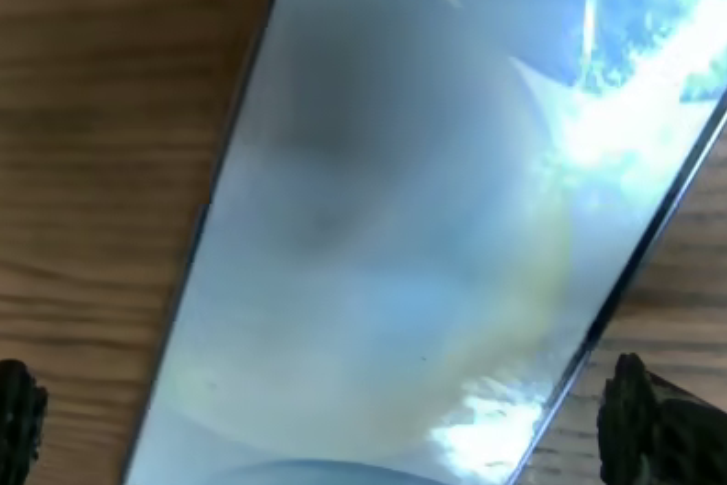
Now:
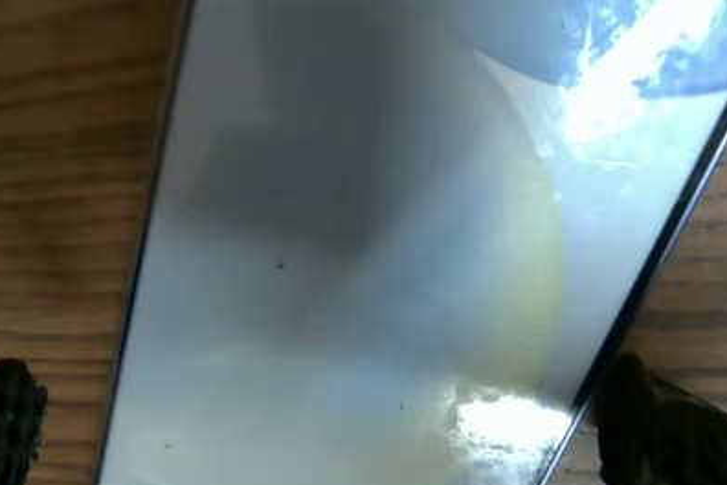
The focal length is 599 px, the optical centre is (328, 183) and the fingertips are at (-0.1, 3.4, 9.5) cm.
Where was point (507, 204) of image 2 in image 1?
[525, 183]
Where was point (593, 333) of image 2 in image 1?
[588, 307]
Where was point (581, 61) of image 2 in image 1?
[595, 69]
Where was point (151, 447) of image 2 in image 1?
[196, 385]
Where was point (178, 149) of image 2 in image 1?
[248, 123]
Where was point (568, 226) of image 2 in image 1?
[574, 209]
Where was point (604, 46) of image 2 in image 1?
[616, 58]
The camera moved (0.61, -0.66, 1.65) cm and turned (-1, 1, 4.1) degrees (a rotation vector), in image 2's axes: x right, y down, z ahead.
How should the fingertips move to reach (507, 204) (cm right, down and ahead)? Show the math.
Same point in image 1: (525, 183)
Lens distortion: small
Without the rotation = (525, 183) rotated by (1, -1, -4.1) degrees = (513, 159)
Disparity in y = 159 - 204 = -45 px
Pixels from centre = 159 - 183 = -24 px
Depth = (focal length · move down - pixels from centre · move ahead) / disparity = (599 · (-0.66) - (-24) · 1.65) / (-45) = (-395.34 - (-39.6)) / (-45) = -355.74 / (-45) = 7.9 cm
Right of the camera = (x - centre x) · depth / focal length = (507 - 328) · 7.9 / 599 = 2.4 cm
Down from the camera = (y - centre y) · depth / focal length = (204 - 183) · 7.9 / 599 = 0.3 cm
Offset = (right, down, depth) - fingertips = (2.4, 0.3, 7.9) - (-0.1, 3.4, 9.5) = (2.5, -3.1, -1.6) cm
Would closing now pinch that exact spot? no
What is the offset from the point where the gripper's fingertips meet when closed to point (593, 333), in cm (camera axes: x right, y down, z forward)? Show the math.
Same point in image 1: (588, 307)
Lens distortion: small
Without the rotation = (588, 307) rotated by (1, -1, -4.1) degrees = (583, 277)
Disparity in y = 277 - 333 = -56 px
Pixels from centre = 277 - 183 = 94 px
Depth = (focal length · move down - pixels from centre · move ahead) / disparity = (599 · (-0.66) - 94 · 1.65) / (-56) = (-395.34 - 155.1) / (-56) = -550.44 / (-56) = 9.8 cm
Right of the camera = (x - centre x) · depth / focal length = (593 - 328) · 9.8 / 599 = 4.3 cm
Down from the camera = (y - centre y) · depth / focal length = (333 - 183) · 9.8 / 599 = 2.5 cm
Offset = (right, down, depth) - fingertips = (4.3, 2.5, 9.8) - (-0.1, 3.4, 9.5) = (4.4, -0.9, 0.3) cm
Would closing now pinch that exact spot? maybe
